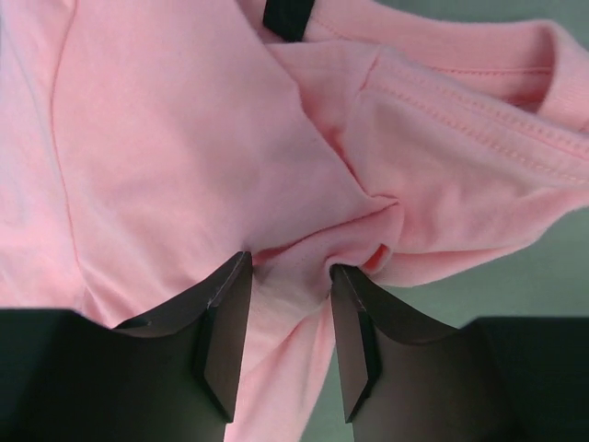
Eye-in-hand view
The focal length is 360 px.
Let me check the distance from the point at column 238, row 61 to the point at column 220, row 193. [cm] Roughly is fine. 5 centimetres.
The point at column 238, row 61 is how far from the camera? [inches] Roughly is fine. 5 inches.
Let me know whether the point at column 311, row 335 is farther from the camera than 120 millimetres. Yep.
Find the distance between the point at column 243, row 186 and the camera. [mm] 147 millimetres.
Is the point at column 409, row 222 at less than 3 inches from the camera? Nope.
